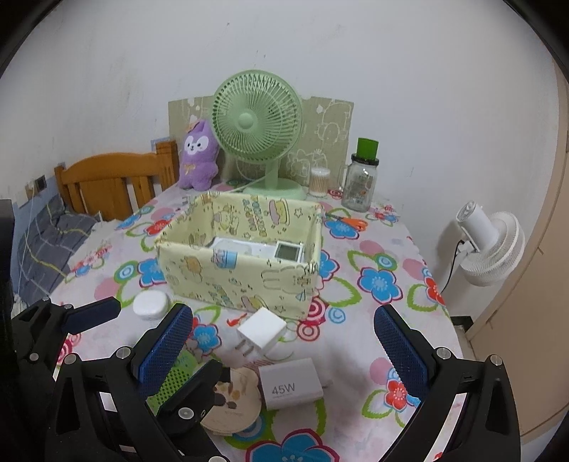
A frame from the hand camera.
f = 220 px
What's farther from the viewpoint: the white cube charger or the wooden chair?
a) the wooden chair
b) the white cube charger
a

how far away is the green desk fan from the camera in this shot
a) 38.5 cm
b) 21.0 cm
a

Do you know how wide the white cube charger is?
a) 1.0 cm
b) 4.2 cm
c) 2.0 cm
b

